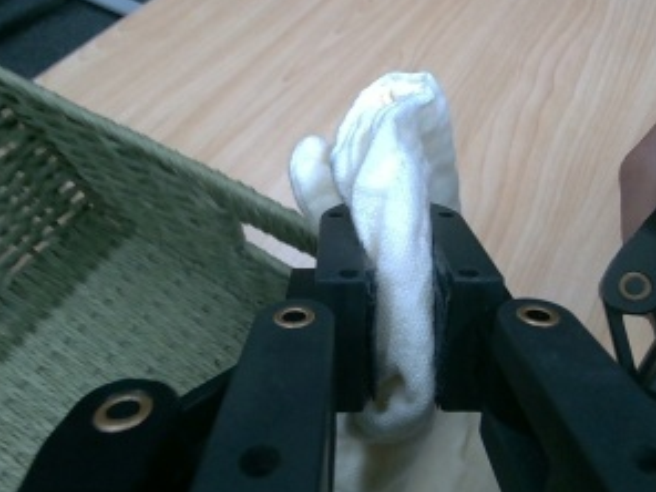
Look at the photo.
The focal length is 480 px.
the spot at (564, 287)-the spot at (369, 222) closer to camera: The spot at (369, 222).
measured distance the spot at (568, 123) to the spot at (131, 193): 30.5cm.
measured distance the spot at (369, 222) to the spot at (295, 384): 4.5cm.
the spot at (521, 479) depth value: 6.6cm.
